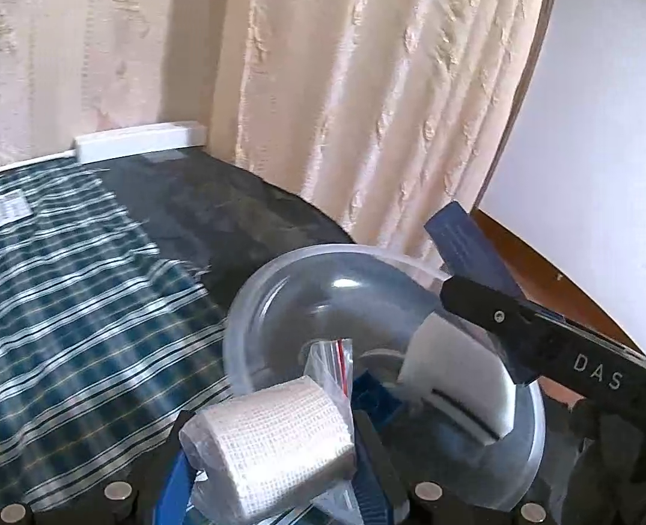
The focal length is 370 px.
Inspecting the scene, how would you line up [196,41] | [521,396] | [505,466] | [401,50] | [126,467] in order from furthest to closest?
[401,50]
[196,41]
[521,396]
[505,466]
[126,467]

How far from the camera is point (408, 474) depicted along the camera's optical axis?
0.253 ft

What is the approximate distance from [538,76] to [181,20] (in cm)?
229.1

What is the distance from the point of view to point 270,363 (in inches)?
8.79

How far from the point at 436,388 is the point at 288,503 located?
0.159 meters

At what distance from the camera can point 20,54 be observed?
0.257m

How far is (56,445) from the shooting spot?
0.135 metres

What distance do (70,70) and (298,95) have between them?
323 mm

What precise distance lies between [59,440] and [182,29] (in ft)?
1.619

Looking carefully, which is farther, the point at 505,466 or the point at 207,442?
the point at 505,466

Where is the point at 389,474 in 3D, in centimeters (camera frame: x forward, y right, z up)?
(7.7, 1.8, -4.9)

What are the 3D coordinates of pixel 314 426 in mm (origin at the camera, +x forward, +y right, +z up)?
(92, -2, -44)

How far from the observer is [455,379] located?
21.5 centimetres

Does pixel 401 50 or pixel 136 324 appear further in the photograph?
pixel 401 50

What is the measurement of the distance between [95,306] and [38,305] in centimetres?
4.6

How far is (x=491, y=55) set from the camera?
3.093ft

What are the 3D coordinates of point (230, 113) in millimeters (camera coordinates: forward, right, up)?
(444, -112, 197)

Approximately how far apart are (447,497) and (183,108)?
1.803 feet

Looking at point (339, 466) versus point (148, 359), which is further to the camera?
point (148, 359)

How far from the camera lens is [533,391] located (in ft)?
0.746

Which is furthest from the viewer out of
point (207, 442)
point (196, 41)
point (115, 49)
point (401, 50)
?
point (401, 50)

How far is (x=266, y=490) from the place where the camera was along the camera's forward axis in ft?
0.259

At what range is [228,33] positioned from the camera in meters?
0.392
